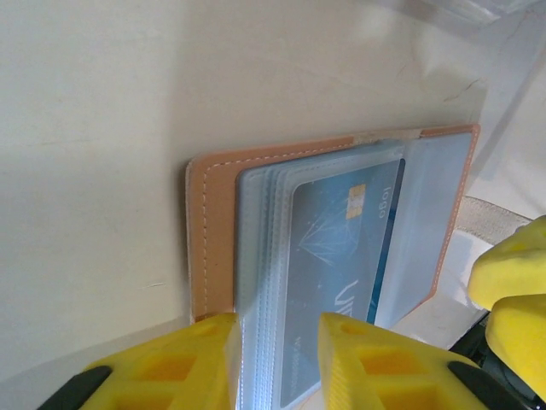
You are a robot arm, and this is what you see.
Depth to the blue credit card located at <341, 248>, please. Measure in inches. 4.3 in
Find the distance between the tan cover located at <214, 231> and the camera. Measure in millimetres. 83 mm
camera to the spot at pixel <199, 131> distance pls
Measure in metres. 0.079 m
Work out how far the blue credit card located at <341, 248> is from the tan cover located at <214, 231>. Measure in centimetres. 4.5 cm
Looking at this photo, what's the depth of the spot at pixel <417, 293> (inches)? 7.1 in
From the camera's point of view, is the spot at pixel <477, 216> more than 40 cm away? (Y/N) N
